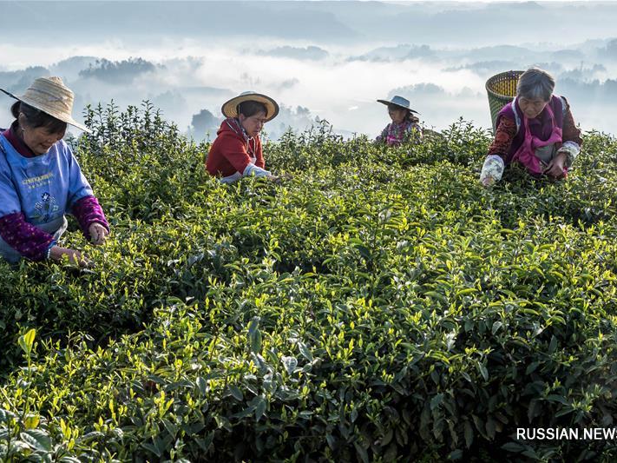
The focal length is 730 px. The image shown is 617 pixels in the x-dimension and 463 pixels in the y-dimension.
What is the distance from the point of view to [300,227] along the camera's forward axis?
4950mm

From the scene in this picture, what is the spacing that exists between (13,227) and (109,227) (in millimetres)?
871

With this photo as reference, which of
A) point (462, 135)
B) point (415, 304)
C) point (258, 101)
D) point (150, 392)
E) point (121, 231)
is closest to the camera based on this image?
point (150, 392)

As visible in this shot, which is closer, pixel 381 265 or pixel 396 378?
pixel 396 378

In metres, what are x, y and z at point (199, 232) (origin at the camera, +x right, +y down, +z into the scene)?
(-0.73, 0.01, 4.87)

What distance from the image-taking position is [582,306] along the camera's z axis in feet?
12.6

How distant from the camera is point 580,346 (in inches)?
143

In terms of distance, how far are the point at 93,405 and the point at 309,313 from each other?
3.91ft

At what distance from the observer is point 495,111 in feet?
27.1

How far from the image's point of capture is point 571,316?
3.84 meters

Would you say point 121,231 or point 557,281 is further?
point 121,231

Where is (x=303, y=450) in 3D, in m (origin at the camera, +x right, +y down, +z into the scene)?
(-0.02, 0.91, 3.06)

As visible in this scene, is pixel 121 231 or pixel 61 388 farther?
pixel 121 231

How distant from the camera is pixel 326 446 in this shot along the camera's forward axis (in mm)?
3119

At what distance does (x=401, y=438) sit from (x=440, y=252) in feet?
4.45

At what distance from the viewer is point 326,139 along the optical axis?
9.53 m

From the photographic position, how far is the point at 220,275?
14.6ft

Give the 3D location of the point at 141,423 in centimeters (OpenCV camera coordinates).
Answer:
(-65, 74, 282)

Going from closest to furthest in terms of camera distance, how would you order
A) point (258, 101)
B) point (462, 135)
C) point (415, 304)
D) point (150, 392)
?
point (150, 392) < point (415, 304) < point (258, 101) < point (462, 135)

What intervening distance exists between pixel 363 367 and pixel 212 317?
2.66 ft

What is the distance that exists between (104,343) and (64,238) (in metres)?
1.24

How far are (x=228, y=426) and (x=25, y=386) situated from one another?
0.80 meters

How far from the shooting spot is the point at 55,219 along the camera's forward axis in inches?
202
